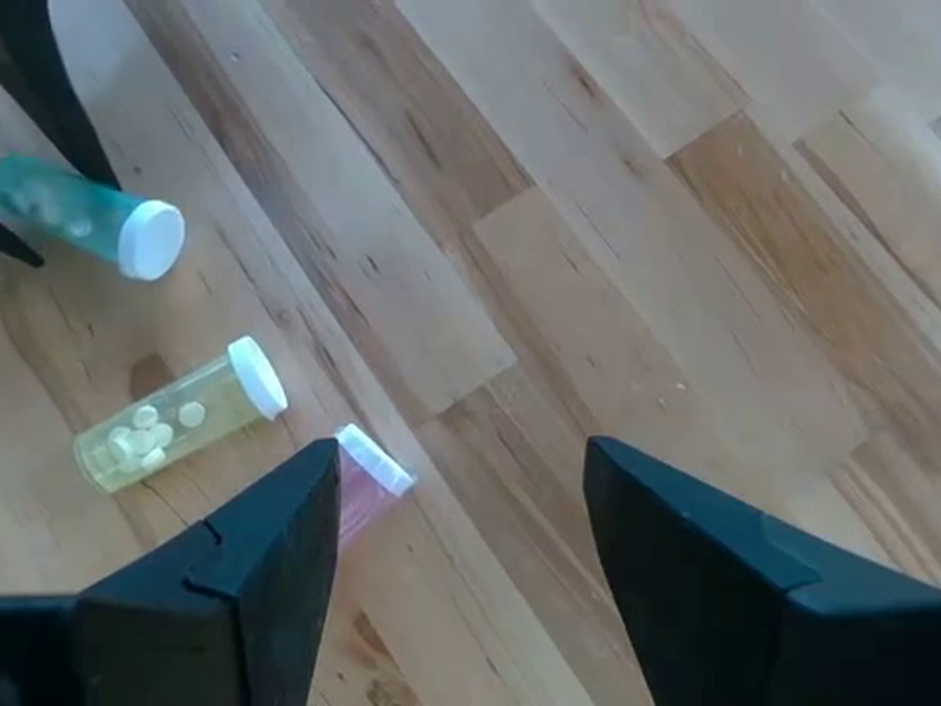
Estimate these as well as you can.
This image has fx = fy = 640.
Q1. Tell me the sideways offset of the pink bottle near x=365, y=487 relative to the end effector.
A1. left 26 mm

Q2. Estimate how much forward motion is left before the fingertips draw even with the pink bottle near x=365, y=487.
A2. 83 mm

